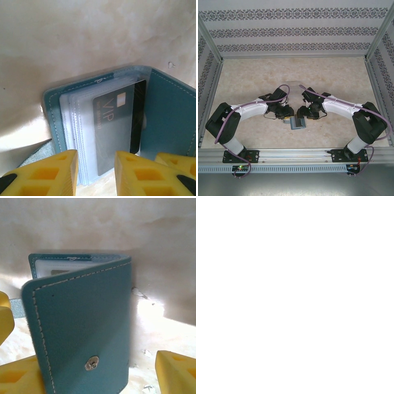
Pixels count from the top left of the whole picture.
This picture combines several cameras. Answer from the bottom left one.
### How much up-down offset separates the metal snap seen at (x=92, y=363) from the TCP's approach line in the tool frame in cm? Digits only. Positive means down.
0.3

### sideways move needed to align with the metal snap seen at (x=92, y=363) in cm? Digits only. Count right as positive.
-0.9

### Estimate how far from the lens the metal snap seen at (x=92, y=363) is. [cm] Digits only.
9.4

